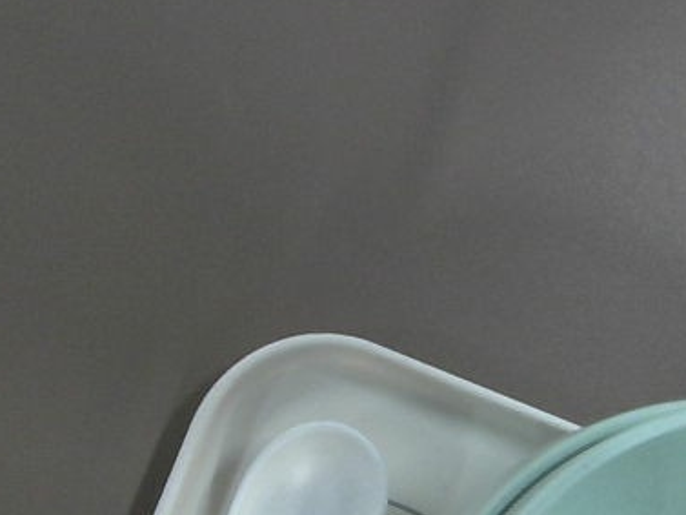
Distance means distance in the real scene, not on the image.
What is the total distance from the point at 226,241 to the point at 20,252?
52 millimetres

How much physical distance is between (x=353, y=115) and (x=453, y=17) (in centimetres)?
4.0

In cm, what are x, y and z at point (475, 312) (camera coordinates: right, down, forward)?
(3.6, 1.5, 22.9)

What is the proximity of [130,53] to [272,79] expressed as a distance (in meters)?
0.038

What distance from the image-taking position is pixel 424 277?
0.751 ft

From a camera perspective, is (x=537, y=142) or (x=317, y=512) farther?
(x=537, y=142)

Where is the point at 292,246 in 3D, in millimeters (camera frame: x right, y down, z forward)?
(-14, -3, 227)

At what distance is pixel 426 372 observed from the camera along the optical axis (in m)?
0.215

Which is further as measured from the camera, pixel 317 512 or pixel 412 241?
pixel 412 241

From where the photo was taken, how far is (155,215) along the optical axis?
225 millimetres

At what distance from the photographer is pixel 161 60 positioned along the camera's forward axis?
230 mm

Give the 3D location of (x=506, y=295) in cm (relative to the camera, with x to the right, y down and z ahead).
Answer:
(4.5, 1.0, 23.0)

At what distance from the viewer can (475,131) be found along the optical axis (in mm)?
235

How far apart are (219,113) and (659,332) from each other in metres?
0.135

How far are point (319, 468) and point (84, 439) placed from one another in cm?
6.3

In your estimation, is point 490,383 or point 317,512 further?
point 490,383

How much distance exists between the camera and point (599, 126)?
23.8cm

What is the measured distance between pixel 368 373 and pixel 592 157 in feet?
0.289

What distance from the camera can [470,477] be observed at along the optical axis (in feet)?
0.722

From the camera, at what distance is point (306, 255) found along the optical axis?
0.227 m

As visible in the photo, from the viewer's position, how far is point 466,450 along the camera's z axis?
0.221 meters
